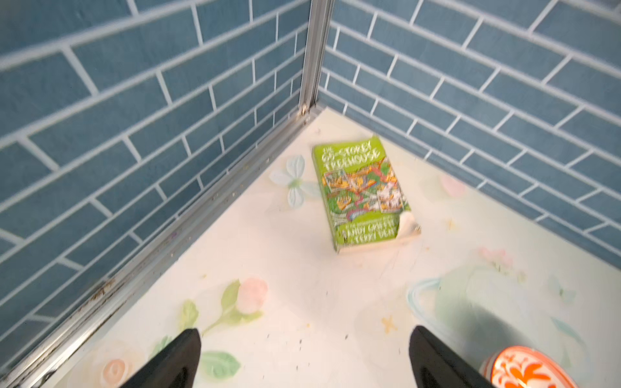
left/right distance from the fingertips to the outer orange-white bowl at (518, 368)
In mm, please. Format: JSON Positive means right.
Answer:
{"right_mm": 255}
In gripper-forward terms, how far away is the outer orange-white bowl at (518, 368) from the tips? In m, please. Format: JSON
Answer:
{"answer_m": 0.09}
